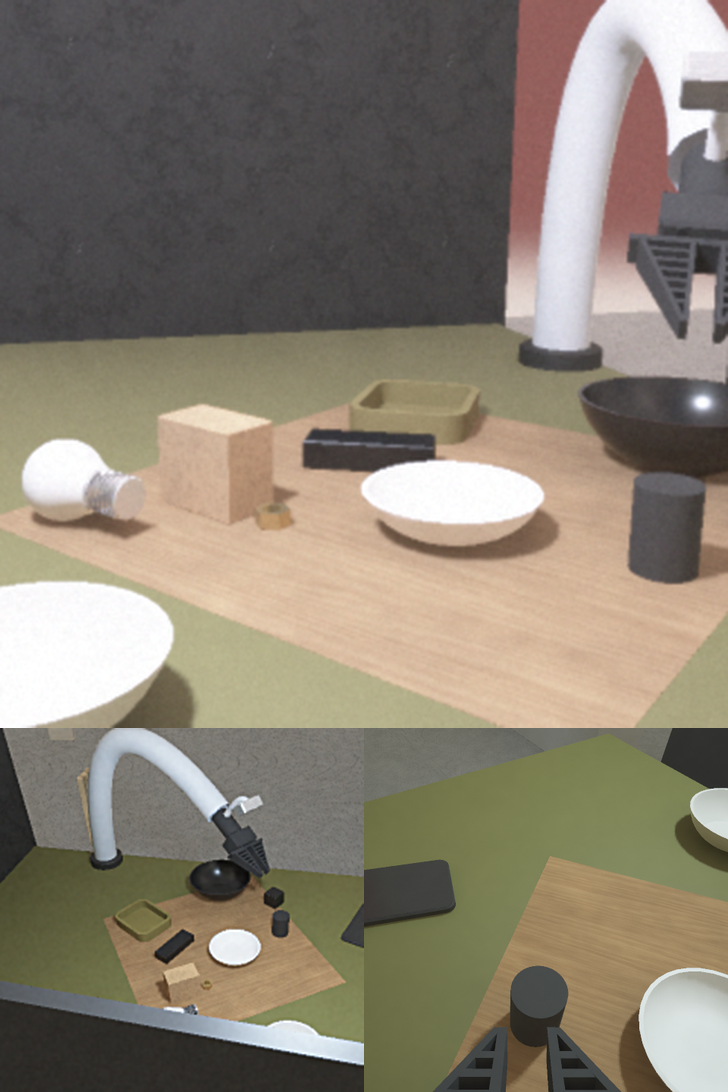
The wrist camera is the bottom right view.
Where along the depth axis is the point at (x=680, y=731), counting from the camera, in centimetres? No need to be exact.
About 72 cm from the camera.
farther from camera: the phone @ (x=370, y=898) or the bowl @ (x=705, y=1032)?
The phone is deeper.
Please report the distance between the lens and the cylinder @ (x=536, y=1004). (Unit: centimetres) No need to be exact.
The camera is 22 cm from the cylinder @ (x=536, y=1004).
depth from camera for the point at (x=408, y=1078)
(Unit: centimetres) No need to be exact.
Close to 23 cm.
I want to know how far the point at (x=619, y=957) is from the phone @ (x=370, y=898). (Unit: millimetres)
I'd say 232 mm.
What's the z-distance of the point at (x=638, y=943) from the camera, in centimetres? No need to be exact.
I'd estimate 32 cm.
